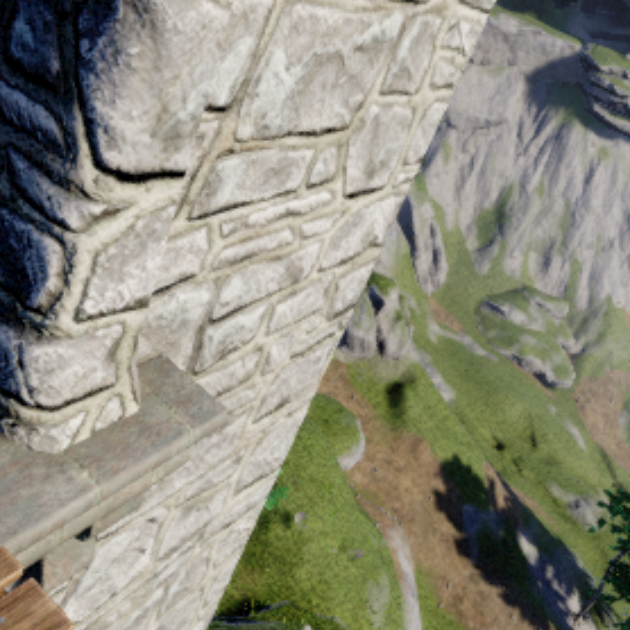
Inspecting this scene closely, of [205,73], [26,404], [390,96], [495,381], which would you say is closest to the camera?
[205,73]

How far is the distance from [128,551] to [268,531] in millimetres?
21887

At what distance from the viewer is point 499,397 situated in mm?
62797

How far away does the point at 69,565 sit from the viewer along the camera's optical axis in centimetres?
463

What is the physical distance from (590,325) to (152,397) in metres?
78.4

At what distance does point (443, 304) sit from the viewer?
2828 inches

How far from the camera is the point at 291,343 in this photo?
5.69 metres

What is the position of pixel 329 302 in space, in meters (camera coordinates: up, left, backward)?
(0.13, -0.15, -5.80)

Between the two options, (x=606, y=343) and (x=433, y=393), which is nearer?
(x=433, y=393)

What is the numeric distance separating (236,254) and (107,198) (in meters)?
1.42

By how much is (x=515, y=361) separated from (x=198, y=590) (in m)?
65.5

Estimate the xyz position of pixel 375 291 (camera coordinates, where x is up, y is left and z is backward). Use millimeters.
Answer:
(1663, -3997, -46037)

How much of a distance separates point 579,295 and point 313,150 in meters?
78.1

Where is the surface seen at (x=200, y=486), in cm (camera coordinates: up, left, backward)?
(-119, 76, -600)

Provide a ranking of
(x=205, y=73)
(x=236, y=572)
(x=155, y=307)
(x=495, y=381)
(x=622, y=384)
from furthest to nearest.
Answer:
1. (x=622, y=384)
2. (x=495, y=381)
3. (x=236, y=572)
4. (x=155, y=307)
5. (x=205, y=73)

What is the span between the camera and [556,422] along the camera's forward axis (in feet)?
213

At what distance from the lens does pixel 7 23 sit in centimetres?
282

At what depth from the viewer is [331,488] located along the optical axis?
94.9 feet

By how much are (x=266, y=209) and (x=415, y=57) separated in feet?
4.51

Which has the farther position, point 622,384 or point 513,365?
point 622,384

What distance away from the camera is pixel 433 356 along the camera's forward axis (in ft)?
201

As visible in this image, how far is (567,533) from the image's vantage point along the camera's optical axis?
52.0 meters

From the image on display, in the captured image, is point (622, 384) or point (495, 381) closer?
point (495, 381)
